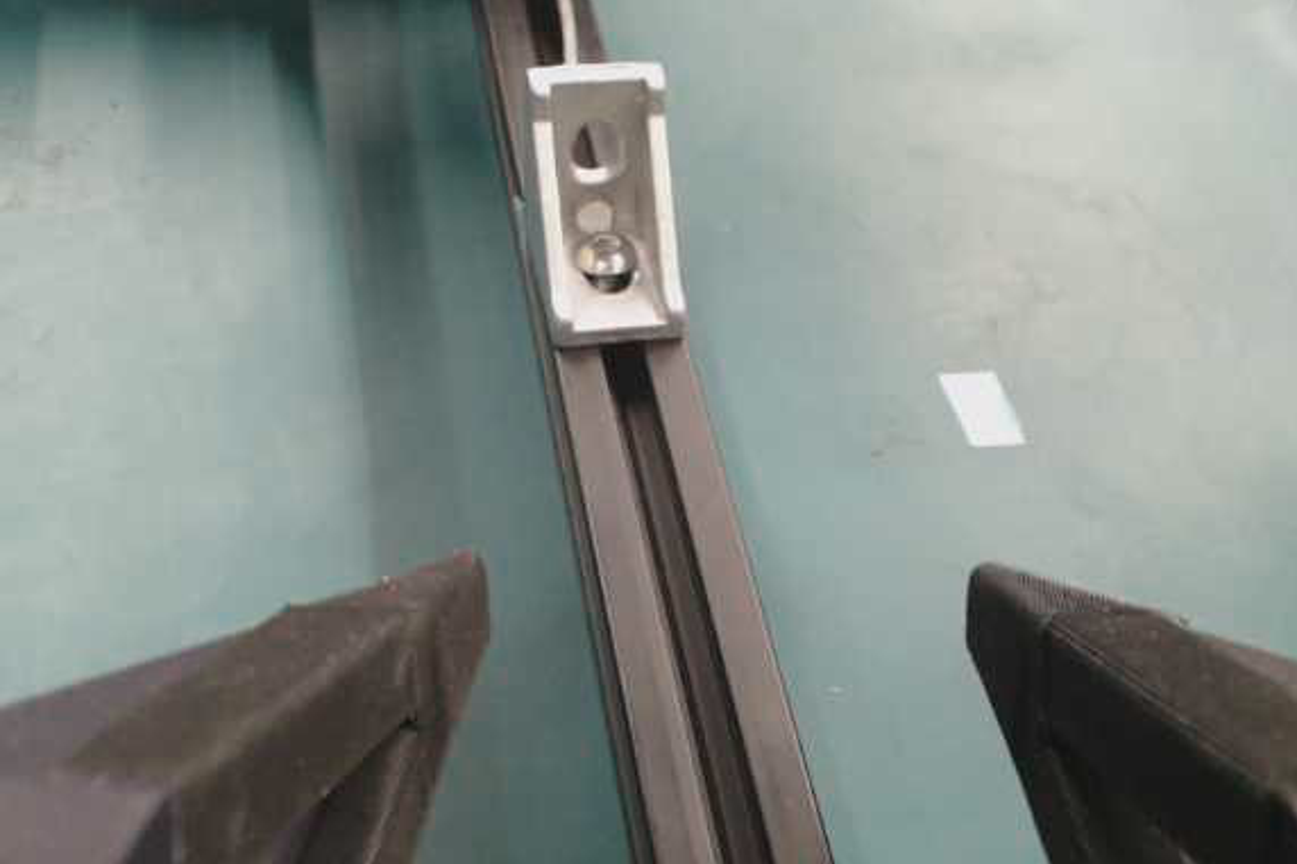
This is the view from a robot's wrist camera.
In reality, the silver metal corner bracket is 0.020 m wide.
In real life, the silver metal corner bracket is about 0.038 m long.
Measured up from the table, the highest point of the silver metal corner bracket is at 0.062 m.
